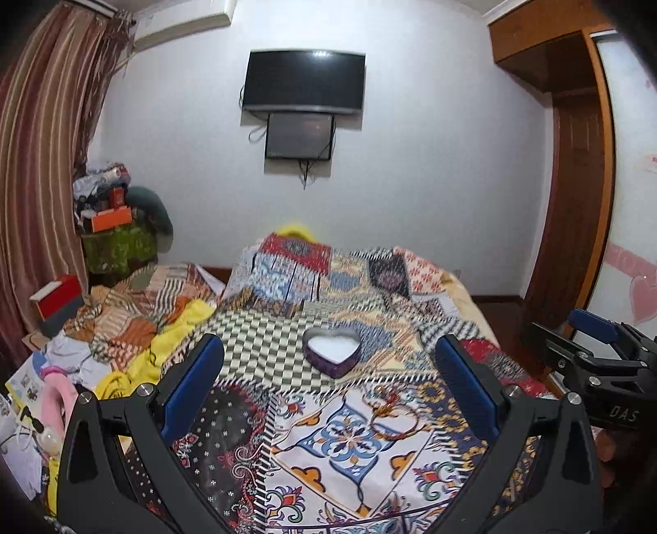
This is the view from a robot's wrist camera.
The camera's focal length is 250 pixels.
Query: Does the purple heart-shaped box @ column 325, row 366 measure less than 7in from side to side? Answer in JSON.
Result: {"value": true}
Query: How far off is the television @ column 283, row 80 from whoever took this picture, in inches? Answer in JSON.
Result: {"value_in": 47.7}
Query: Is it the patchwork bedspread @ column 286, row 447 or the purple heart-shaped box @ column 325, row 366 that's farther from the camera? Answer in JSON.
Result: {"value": "purple heart-shaped box"}
